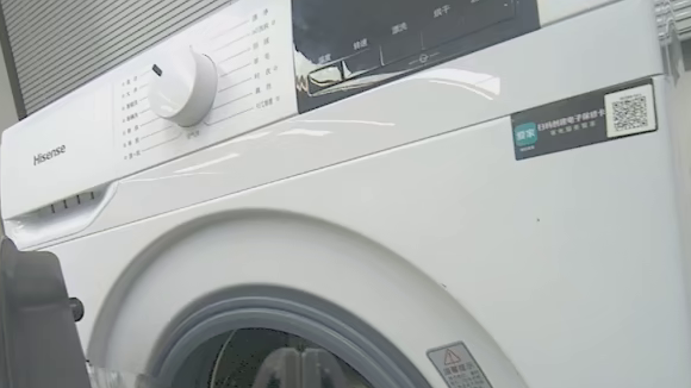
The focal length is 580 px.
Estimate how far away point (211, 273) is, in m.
0.46
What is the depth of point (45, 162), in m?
0.57
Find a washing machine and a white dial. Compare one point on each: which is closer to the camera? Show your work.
Washing machine: pixel (361, 179), depth ≈ 36.2 cm
White dial: pixel (181, 92), depth ≈ 43.8 cm
Depths: 36.2 < 43.8
Answer: washing machine
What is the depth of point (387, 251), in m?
0.36
